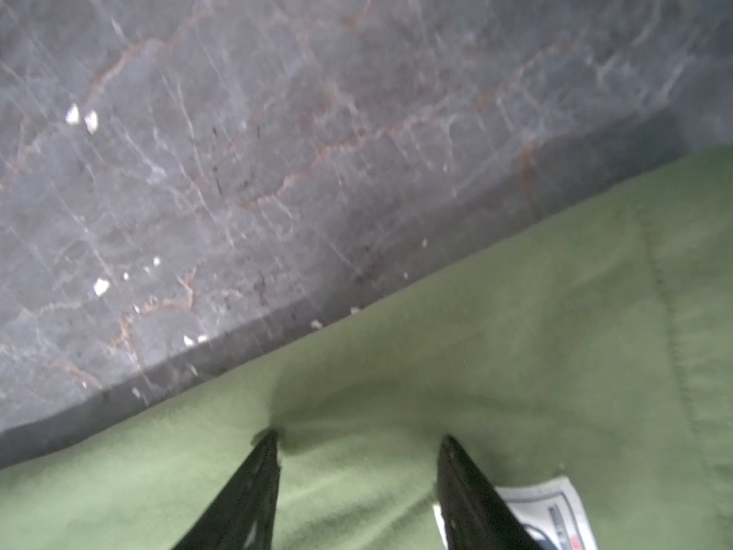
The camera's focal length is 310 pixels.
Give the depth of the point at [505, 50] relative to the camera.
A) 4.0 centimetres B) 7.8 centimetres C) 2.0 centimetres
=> B
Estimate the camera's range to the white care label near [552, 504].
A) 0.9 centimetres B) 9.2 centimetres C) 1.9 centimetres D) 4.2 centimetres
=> B
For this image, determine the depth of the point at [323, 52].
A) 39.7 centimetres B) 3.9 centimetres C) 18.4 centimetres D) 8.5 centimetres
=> D
